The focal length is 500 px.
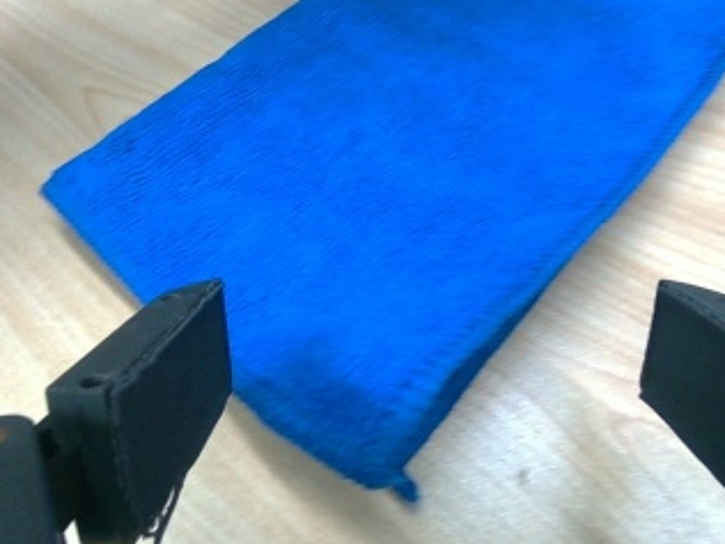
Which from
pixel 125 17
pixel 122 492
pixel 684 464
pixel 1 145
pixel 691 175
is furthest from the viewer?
pixel 125 17

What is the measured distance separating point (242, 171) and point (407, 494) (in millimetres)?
110

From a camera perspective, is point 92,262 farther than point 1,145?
No

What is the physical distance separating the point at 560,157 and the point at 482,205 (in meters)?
0.031

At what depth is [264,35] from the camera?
0.638ft

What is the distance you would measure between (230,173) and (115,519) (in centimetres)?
11.8

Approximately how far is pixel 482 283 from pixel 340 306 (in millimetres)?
39

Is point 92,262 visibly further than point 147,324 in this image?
Yes

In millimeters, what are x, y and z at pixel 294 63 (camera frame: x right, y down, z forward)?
(-25, -78, 186)

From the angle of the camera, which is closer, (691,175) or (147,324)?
(147,324)

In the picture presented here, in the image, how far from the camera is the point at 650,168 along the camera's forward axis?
14.6cm

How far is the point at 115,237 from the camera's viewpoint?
0.515 feet

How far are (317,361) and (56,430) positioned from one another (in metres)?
0.071

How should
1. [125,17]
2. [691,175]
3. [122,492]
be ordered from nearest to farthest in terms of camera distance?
[122,492] → [691,175] → [125,17]

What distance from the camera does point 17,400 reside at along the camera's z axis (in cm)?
14.5

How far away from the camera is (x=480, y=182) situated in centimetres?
15.2

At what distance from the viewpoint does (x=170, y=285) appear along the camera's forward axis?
0.481 feet

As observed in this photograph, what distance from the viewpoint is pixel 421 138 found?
0.164 metres

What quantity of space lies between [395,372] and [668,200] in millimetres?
99

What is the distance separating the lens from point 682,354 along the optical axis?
0.259 ft

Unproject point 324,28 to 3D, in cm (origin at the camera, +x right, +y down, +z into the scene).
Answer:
(-1.4, -9.5, 19.4)

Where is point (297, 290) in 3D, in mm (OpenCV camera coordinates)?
(-18, 5, 142)

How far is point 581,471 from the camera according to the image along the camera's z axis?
114mm
